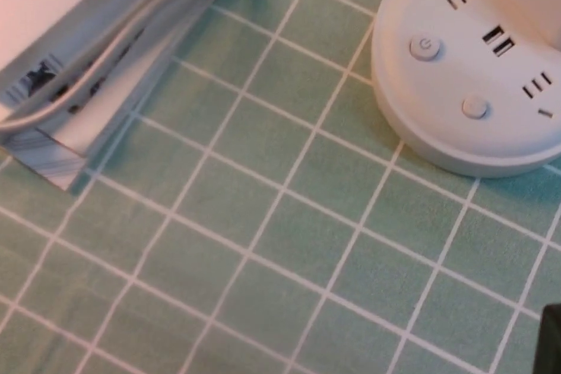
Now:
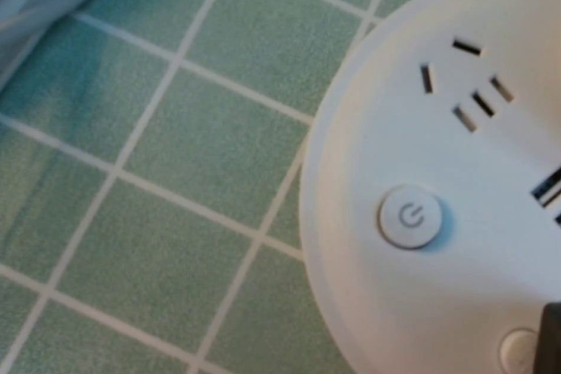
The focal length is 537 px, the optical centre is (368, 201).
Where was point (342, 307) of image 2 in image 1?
[392, 86]
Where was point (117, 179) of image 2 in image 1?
[276, 40]
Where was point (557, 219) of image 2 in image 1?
[494, 50]
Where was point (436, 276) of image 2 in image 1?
[436, 72]
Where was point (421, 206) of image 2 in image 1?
[429, 40]
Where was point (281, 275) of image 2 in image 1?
[358, 90]
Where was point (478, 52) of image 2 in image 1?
out of view
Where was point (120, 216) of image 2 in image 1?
[278, 58]
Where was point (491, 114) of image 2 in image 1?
[465, 1]
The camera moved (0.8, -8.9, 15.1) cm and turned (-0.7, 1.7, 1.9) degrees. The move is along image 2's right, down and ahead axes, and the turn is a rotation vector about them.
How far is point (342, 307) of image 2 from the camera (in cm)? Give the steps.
In image 1: (392, 86)
Lens distortion: small
With the camera's turn undone = (392, 86) rotated by (0.7, -1.7, -1.9) degrees = (372, 79)
Parallax in y = 79 - 307 = -228 px
Pixels from centre = 79 - 201 = -122 px
Depth = (focal length · move down - pixels from centre · move ahead) / parallax = (537 · (-8.9) - (-122) · 15.1) / (-228) = (-4779.3 - (-1842.2)) / (-228) = -2937.1 / (-228) = 12.9 cm
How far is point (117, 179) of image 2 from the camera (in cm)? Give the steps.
In image 1: (276, 40)
Lens distortion: small
With the camera's turn undone = (276, 40) rotated by (0.7, -1.7, -1.9) degrees = (254, 35)
Parallax in y = 35 - 179 = -144 px
Pixels from centre = 35 - 201 = -166 px
Depth = (focal length · move down - pixels from centre · move ahead) / parallax = (537 · (-8.9) - (-166) · 15.1) / (-144) = (-4779.3 - (-2506.6)) / (-144) = -2272.7 / (-144) = 15.8 cm
